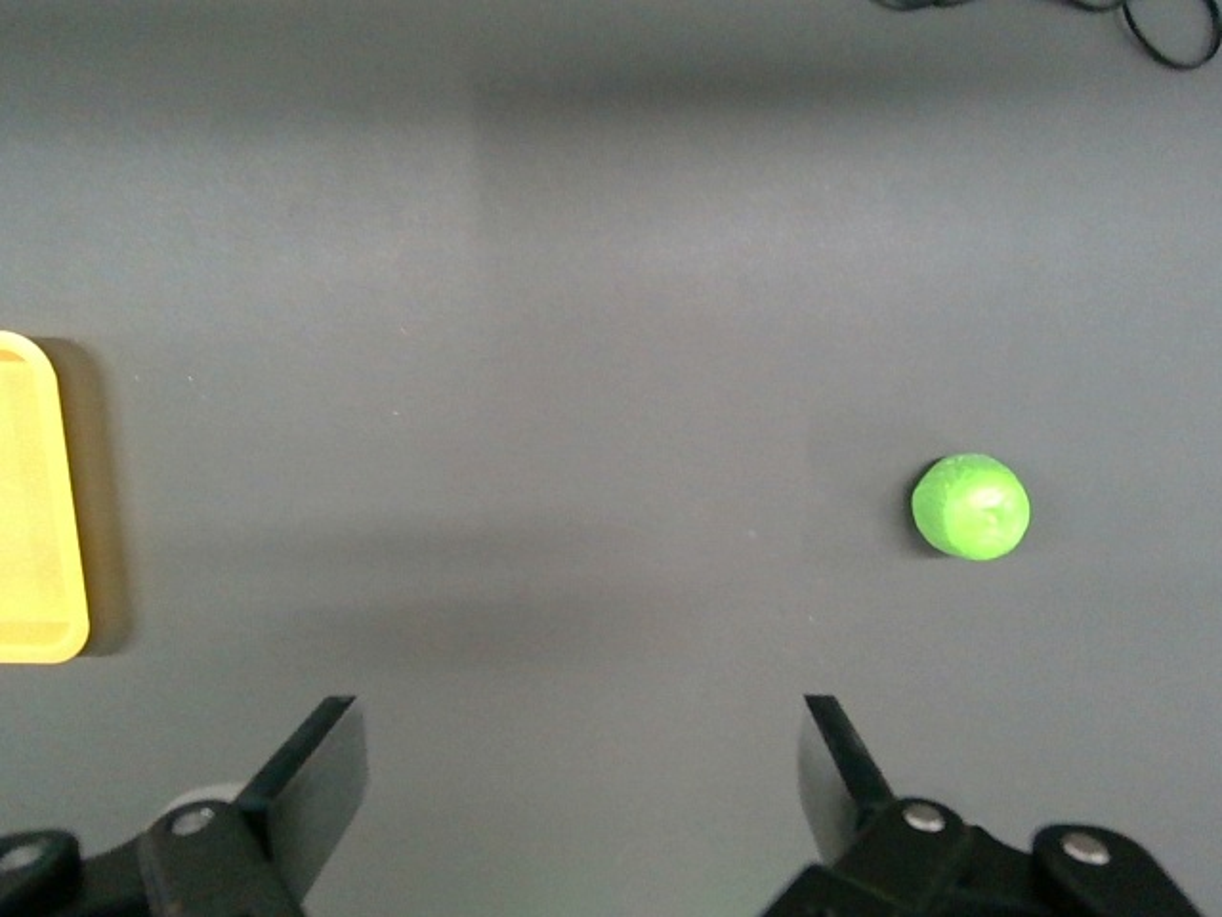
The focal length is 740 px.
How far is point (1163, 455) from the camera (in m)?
0.555
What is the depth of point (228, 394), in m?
0.571
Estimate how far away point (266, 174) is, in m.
0.540
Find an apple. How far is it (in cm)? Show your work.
Position in the image: (969, 507)
Opposite edges: (947, 554), (995, 459)
Size in pixels = sqrt((995 - 947)**2 + (554 - 459)**2) = 106 px
Real size ~ 7.4 cm
Depth = focal length * real size / size in pixels = 740 * 7.4 / 106 = 51.7 cm
